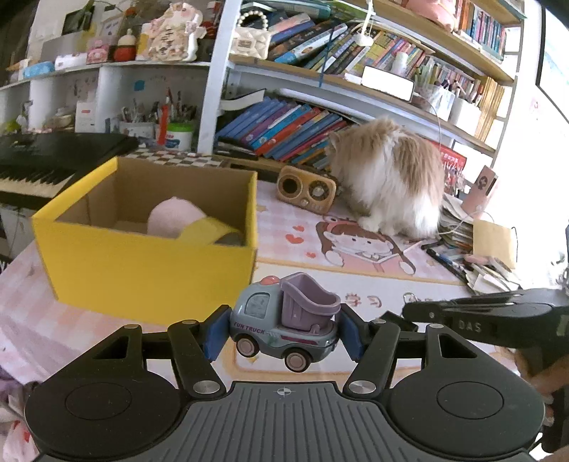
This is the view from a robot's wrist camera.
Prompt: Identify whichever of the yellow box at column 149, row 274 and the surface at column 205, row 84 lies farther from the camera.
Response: the surface at column 205, row 84

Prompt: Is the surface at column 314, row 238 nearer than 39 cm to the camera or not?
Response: no

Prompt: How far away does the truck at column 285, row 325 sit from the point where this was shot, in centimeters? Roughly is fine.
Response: 12 cm

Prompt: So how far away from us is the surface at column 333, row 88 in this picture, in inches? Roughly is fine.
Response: 26 in

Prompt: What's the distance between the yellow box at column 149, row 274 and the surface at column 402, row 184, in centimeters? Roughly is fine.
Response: 49 cm

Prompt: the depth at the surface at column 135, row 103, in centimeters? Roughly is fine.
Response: 75 cm

